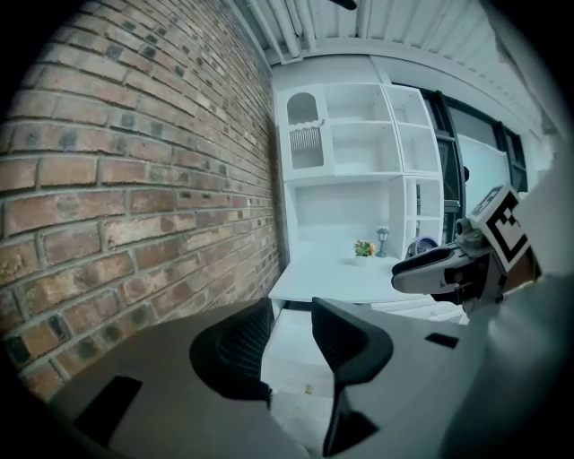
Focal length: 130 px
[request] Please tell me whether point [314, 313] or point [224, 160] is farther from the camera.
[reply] Point [224, 160].
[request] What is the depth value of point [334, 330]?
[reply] Approx. 69 mm.
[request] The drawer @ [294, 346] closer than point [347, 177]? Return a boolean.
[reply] True
